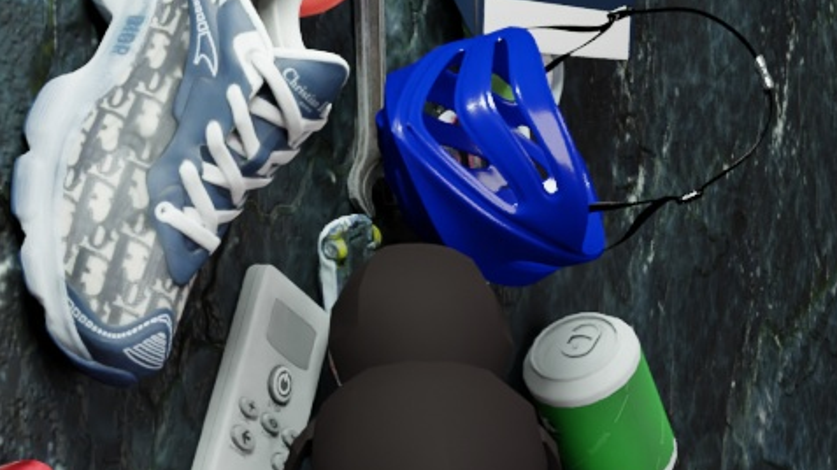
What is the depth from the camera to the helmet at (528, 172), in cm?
97.1
